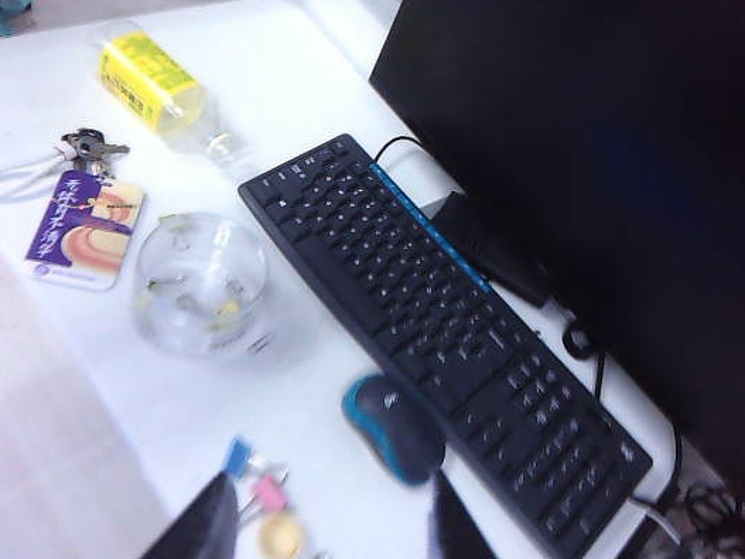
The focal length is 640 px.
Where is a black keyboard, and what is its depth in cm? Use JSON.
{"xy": [552, 453], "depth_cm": 55.4}
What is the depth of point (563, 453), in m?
0.557
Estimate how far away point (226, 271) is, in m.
0.574
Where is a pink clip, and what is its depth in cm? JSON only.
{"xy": [269, 493], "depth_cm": 46.9}
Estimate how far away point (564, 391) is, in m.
0.591
